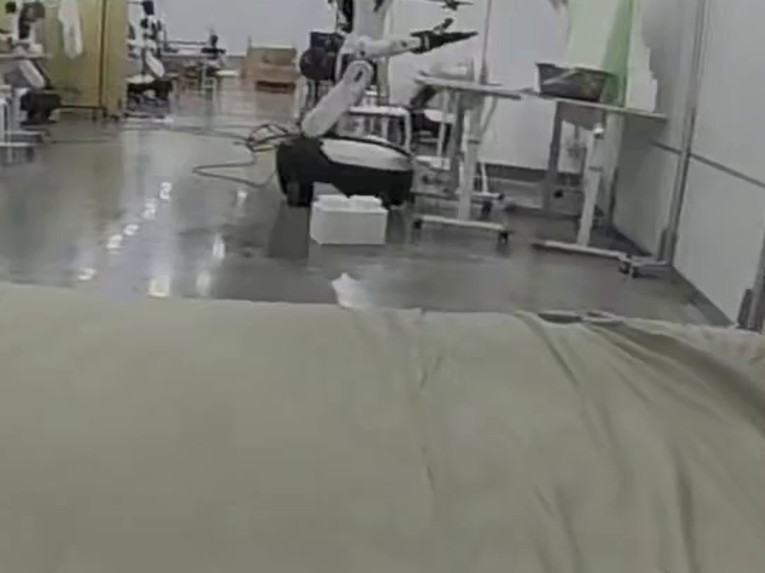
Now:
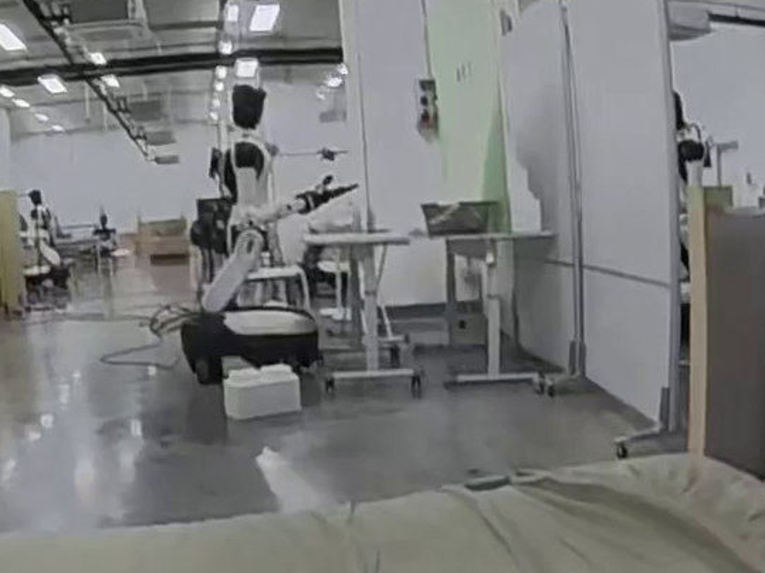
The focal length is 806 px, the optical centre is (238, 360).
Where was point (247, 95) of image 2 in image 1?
out of view
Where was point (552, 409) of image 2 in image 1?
[634, 288]
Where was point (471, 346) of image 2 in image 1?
[564, 216]
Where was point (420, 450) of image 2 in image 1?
[496, 298]
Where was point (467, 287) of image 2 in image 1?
[570, 157]
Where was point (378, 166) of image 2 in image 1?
[500, 22]
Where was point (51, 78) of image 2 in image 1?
out of view
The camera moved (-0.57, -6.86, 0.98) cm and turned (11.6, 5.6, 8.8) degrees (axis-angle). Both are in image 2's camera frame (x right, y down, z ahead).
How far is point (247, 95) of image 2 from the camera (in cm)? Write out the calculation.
Match in image 1: out of view, so can't triangulate
Estimated depth ≈ 411.6 cm
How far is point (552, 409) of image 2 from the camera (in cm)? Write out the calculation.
Match in image 1: (634, 288)
Lens distortion: too large to triangulate
Estimated depth ≈ 321.9 cm
